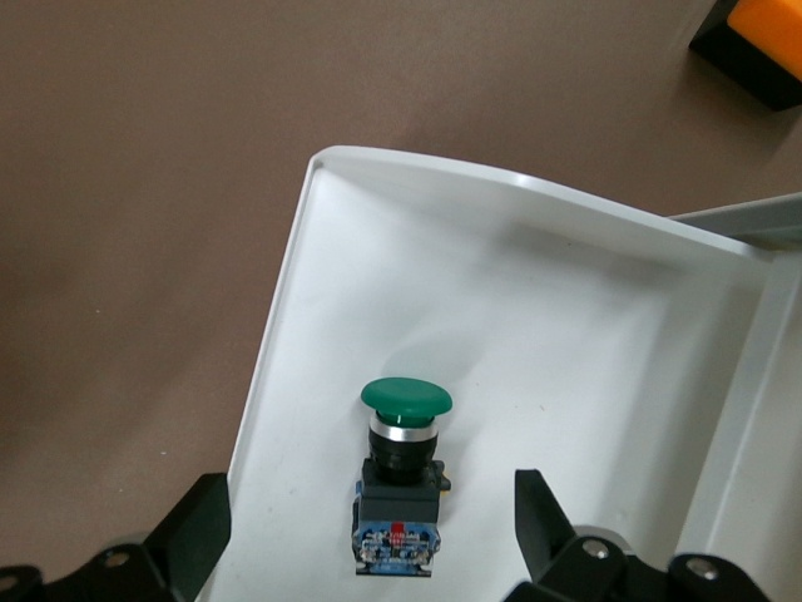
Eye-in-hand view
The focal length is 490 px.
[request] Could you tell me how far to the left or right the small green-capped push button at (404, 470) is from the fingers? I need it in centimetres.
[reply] 1.1 centimetres to the right.
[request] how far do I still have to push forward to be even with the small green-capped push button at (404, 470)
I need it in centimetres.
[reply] 3.7 centimetres.
